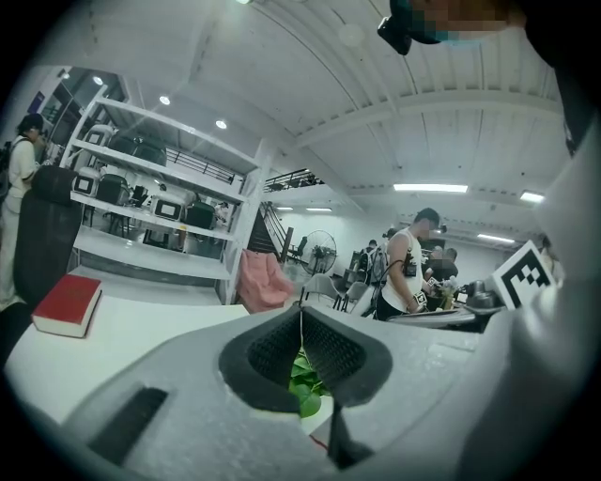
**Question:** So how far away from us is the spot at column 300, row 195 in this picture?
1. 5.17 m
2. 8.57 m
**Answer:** 1. 5.17 m

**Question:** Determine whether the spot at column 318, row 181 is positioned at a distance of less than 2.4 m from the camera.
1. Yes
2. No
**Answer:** 2. No

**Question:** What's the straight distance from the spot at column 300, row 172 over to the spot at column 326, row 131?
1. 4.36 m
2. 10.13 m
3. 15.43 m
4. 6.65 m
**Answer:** 1. 4.36 m

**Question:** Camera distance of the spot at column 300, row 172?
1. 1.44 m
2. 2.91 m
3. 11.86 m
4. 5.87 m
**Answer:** 4. 5.87 m

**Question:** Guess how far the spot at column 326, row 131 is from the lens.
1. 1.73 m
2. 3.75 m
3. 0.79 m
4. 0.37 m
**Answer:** 1. 1.73 m

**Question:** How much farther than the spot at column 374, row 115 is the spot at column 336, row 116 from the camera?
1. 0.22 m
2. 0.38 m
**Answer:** 2. 0.38 m

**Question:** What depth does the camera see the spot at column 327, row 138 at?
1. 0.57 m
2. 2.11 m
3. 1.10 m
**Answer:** 2. 2.11 m

